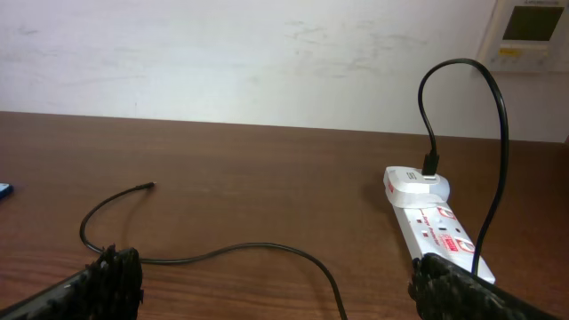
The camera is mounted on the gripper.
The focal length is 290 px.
> Tell me the distance from the camera to the white wall panel at 524,36. I need it in cm.
50.3
> Depth of the spot at 269,142 from the viewer in cm?
56.0
> What is the true 3D distance from the white wall panel at 524,36 to the spot at 307,22 in cm?
38.4
> Of the two, the spot at 414,18 and the spot at 207,91, which one is farther back?
spot at 207,91
